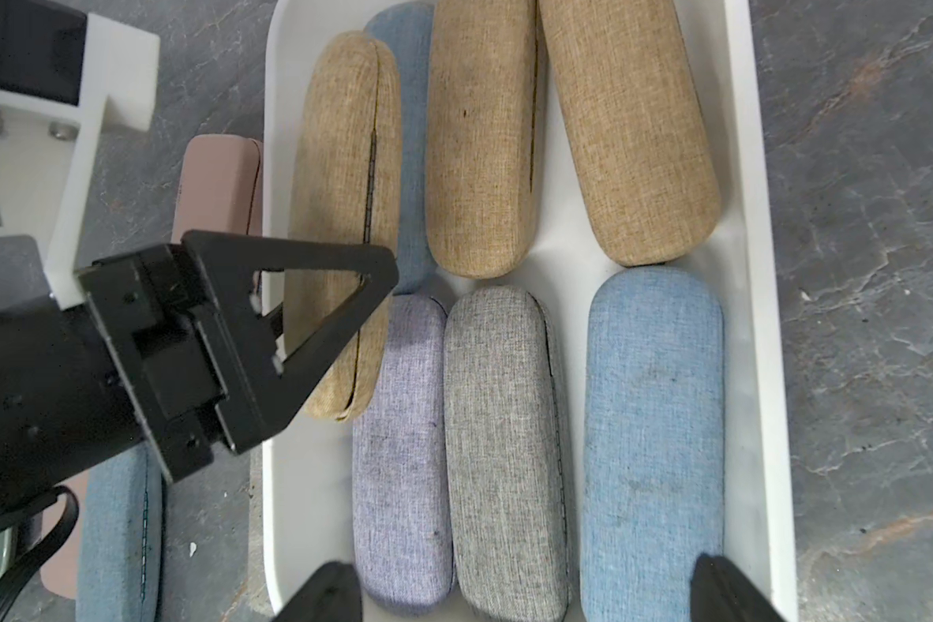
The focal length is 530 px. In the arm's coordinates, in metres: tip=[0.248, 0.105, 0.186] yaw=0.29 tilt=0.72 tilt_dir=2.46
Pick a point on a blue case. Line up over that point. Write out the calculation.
Blue case: at (653, 447)
Where the gripper would land: (679, 452)
Offset right in the picture: about -0.011 m
Offset up in the picture: about 0.001 m
Picture right, in the arm's axes = (cos(yaw), sin(yaw)) = (cos(0.29), sin(0.29)) = (0.958, 0.286)
Picture up, in the arm's axes = (-sin(yaw), cos(yaw)) = (-0.286, 0.958)
Move = offset right * picture right + offset up * picture up = -0.011 * (0.958, 0.286) + 0.001 * (-0.286, 0.958) = (-0.011, -0.002) m
Target = tip + move = (0.248, 0.105) + (-0.011, -0.002) = (0.237, 0.103) m
Distance to move = sqrt((-0.011)^2 + (-0.002)^2) = 0.011 m
Already lined up (within 0.02 m)? 0.011 < 0.02, so yes
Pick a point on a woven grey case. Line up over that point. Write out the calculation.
Woven grey case: at (500, 349)
Where the gripper would land: (679, 452)
Offset right in the picture: about -0.082 m
Offset up in the picture: about 0.039 m
Picture right, in the arm's axes = (cos(yaw), sin(yaw)) = (cos(0.29), sin(0.29)) = (0.958, 0.286)
Picture up, in the arm's axes = (-sin(yaw), cos(yaw)) = (-0.286, 0.958)
Move = offset right * picture right + offset up * picture up = -0.082 * (0.958, 0.286) + 0.039 * (-0.286, 0.958) = (-0.090, 0.014) m
Target = tip + move = (0.248, 0.105) + (-0.090, 0.014) = (0.158, 0.119) m
Distance to move = sqrt((-0.090)^2 + 0.014^2) = 0.091 m
Already lined up (within 0.02 m)? 0.091 >= 0.02, so no
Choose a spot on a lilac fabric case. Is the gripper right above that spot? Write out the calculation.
Lilac fabric case: at (400, 496)
Where the gripper would land: (679, 452)
Offset right in the picture: about -0.141 m
Offset up in the picture: about -0.031 m
Picture right, in the arm's axes = (cos(yaw), sin(yaw)) = (cos(0.29), sin(0.29)) = (0.958, 0.286)
Picture up, in the arm's axes = (-sin(yaw), cos(yaw)) = (-0.286, 0.958)
Move = offset right * picture right + offset up * picture up = -0.141 * (0.958, 0.286) + (-0.031) * (-0.286, 0.958) = (-0.126, -0.070) m
Target = tip + move = (0.248, 0.105) + (-0.126, -0.070) = (0.122, 0.035) m
Distance to move = sqrt((-0.126)^2 + (-0.070)^2) = 0.144 m
Lined up (within 0.02 m)? 0.144 >= 0.02, so no
